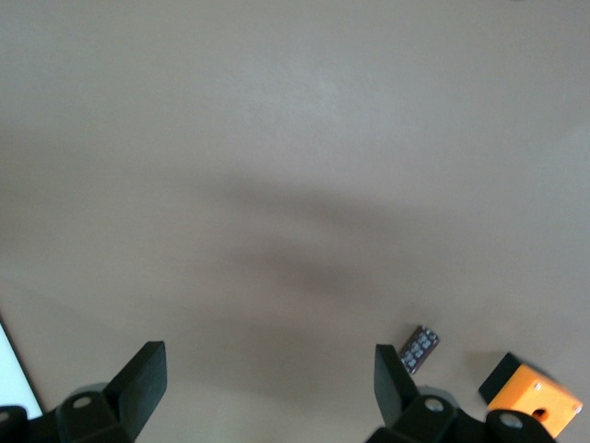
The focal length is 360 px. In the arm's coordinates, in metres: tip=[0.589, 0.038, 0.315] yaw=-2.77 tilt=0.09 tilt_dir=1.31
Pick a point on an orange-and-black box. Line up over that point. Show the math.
Orange-and-black box: pixel (536, 396)
Where the gripper would land: (298, 224)
Offset right in the image ≈ 0.298 m
Offset up in the image ≈ -0.208 m
Image right, in the arm's axes = (cos(yaw), sin(yaw)) = (cos(-2.77), sin(-2.77)) = (-0.932, -0.363)
Image up, in the arm's axes = (-sin(yaw), cos(yaw)) = (0.363, -0.932)
Move = offset right × image right + offset up × image up = 0.298 × (-0.932, -0.363) + (-0.208) × (0.363, -0.932) = (-0.353, 0.086) m
New position = tip + move = (0.589, 0.038) + (-0.353, 0.086) = (0.236, 0.124) m
Length of the move = √((-0.353)² + 0.086²) = 0.363 m
Lined up before moving (within 0.02 m)? 0.363 ≥ 0.02, so no
